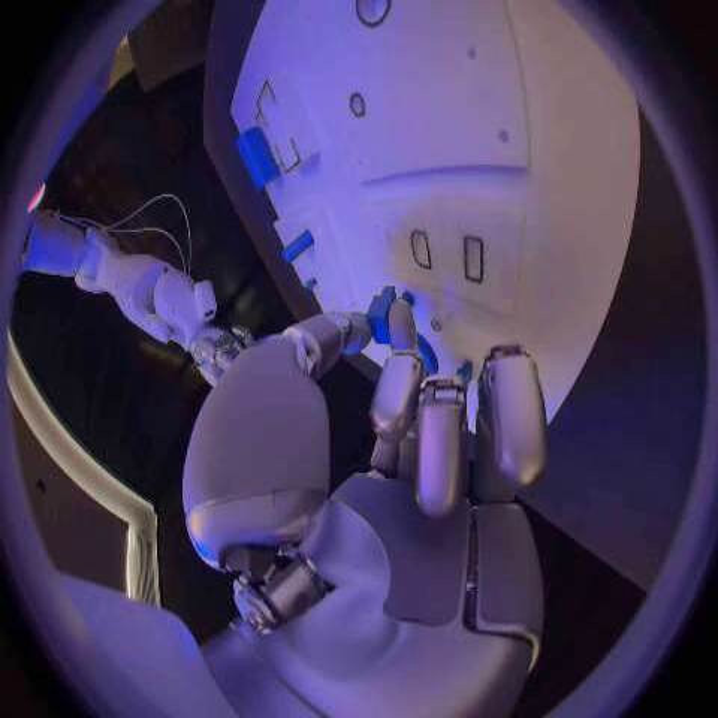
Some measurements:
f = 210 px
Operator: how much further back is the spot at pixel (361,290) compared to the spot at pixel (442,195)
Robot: about 13.4 cm
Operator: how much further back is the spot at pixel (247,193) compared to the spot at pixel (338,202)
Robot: about 17.4 cm
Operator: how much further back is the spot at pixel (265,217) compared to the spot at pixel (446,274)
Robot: about 21.3 cm
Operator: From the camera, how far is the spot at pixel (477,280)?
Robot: about 10.4 cm
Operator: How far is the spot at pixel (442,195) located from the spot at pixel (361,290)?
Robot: about 14.1 cm
